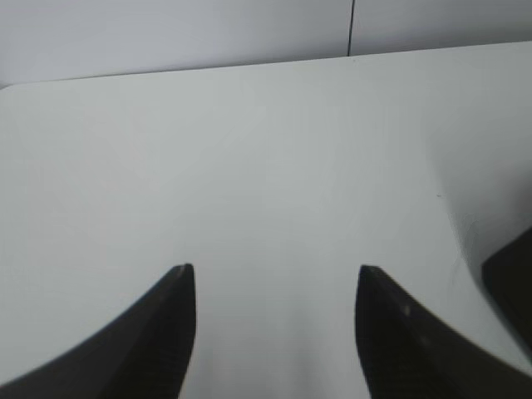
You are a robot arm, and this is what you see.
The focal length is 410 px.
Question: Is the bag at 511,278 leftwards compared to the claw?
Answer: No

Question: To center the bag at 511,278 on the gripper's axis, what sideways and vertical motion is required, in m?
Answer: Right 0.144 m, then down 0.068 m.

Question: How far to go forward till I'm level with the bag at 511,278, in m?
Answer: Approx. 0.110 m.

